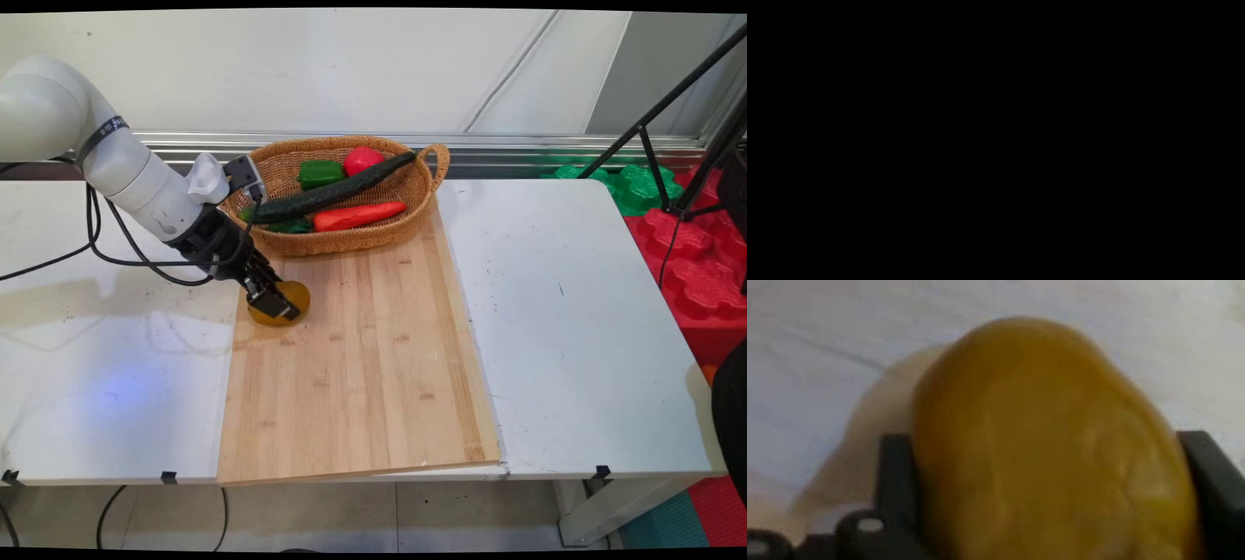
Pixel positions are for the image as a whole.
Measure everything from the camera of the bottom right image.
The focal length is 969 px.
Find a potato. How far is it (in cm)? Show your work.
Position in the image: (1054, 475)
Opposite edges: (924, 501), (1186, 462)
Span in the image = √((1186 − 924)² + (501 − 462)²) = 265 px
Real span ≈ 4.4 cm
Depth = focal length × real span / span in the image = 969 × 4.4 / 265 = 16.1 cm
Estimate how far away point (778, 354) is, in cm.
22.0
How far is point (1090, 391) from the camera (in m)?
0.170
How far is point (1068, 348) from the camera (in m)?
0.181
